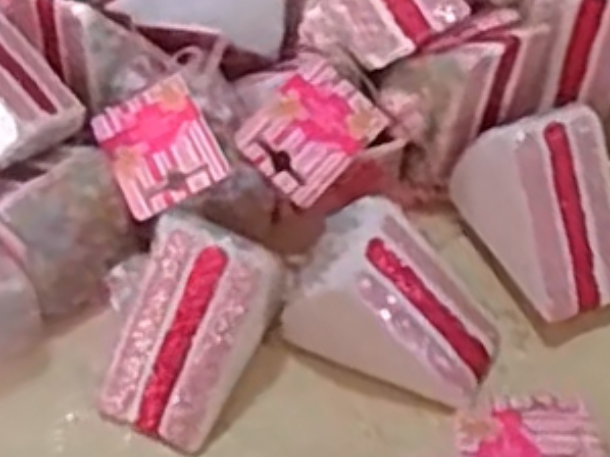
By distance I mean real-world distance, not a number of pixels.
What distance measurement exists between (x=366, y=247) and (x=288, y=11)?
156 millimetres

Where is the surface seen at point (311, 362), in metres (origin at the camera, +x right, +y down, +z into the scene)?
(0.003, 0.060, 0.564)

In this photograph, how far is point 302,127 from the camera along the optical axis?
56.7 centimetres

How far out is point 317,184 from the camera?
22.31 inches

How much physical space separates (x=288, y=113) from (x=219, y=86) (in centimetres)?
3.8

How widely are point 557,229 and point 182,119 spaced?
0.569 feet

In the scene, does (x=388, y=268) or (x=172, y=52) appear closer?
(x=388, y=268)

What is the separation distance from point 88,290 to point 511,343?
19.4 cm

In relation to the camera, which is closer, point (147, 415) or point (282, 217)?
point (147, 415)

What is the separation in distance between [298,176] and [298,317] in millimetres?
64

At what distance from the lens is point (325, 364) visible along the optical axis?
56.4 cm

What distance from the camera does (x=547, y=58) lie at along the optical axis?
1.931 feet

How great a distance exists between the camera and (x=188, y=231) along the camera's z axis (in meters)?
0.524

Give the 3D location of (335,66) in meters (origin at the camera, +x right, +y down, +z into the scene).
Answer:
(0.014, -0.076, 0.589)

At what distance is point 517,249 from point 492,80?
77 mm

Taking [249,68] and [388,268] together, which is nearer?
[388,268]

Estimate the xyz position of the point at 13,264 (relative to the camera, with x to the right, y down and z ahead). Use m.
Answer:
(-0.124, 0.015, 0.527)

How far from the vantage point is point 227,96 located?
1.893ft

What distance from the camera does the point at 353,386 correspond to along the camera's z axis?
0.563 metres

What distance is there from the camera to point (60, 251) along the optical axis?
1.789 feet

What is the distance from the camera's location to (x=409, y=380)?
560 millimetres
